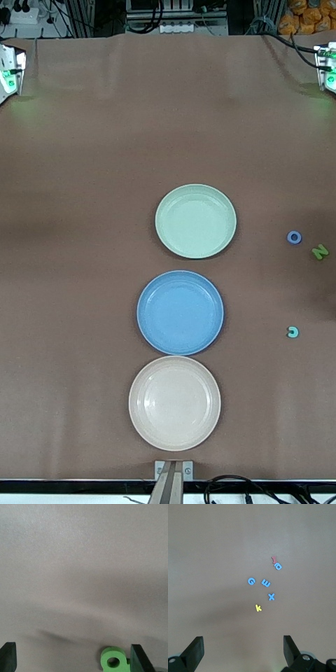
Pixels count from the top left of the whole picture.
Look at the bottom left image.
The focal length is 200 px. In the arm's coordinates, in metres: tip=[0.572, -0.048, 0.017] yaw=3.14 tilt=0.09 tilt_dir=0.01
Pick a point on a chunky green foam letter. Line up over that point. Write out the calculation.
Chunky green foam letter: pixel (114, 662)
Going straight down, the gripper lands at: (77, 642)
Error right in the image: about 0.036 m
Error up in the image: about -0.019 m
Image right, in the arm's axes = (cos(yaw), sin(yaw)) = (cos(3.14), sin(3.14)) = (-1.000, 0.002)
Image up, in the arm's axes = (-sin(yaw), cos(yaw)) = (-0.002, -1.000)
Move = error right * image right + error up * image up = 0.036 * (-1.000, 0.002) + (-0.019) * (-0.002, -1.000) = (-0.036, 0.019) m
Goal = tip + move = (0.572, -0.048) + (-0.036, 0.019) = (0.536, -0.029) m
Distance to move = sqrt((-0.036)^2 + 0.019^2) = 0.041 m
Lined up to begin with (within 0.02 m)? 0.041 >= 0.02, so no
